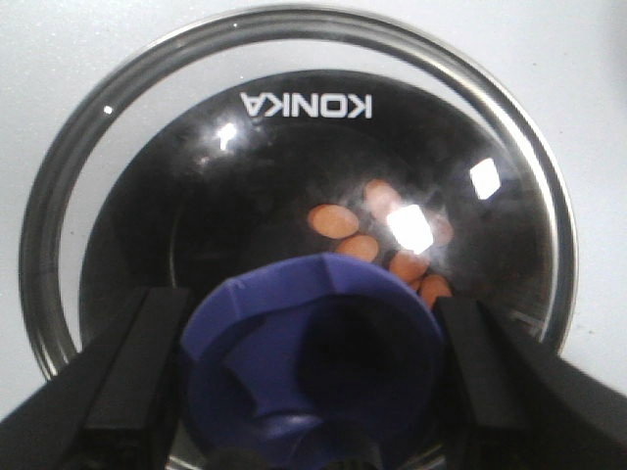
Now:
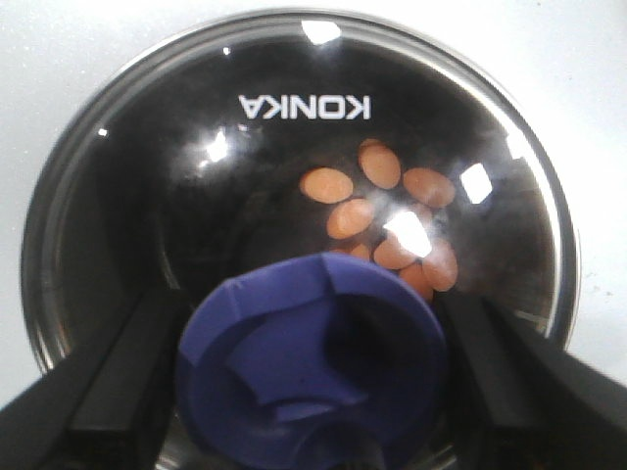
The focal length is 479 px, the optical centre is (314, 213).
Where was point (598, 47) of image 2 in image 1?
[586, 86]
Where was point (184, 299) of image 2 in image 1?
on the gripper
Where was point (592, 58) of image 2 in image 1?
[580, 95]
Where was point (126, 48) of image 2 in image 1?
hidden
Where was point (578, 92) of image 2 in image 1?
[567, 126]
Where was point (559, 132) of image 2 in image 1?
hidden
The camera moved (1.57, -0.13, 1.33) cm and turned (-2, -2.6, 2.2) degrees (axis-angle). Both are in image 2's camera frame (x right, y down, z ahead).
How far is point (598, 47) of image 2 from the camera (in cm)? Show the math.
In image 1: (586, 86)
Lens distortion: small
Corrected for the turn = (586, 86) rotated by (2, 2.6, -2.2) degrees = (613, 53)
Parallax in x = 613 - 598 = 15 px
Pixels from centre = 613 - 314 = 299 px
Depth = (focal length × move right - pixels from centre × move ahead) / parallax = (479 × 1.57 - 299 × 1.33) / 15 = (752.03 - 397.67) / 15 = 354.36 / 15 = 23.6 cm
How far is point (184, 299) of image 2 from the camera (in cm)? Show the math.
In image 1: it moves with the camera, so can't triangulate
Depth ≈ 8.3 cm
